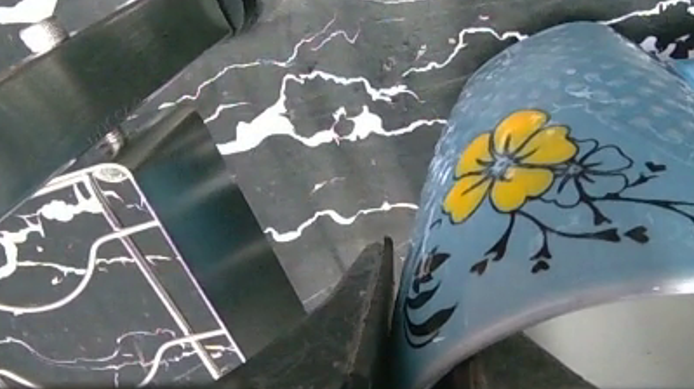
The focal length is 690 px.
### Should the hand be moved left or right to match up with the teal mug? Reply in plain English.
With the gripper as reference, the teal mug sits to the right.

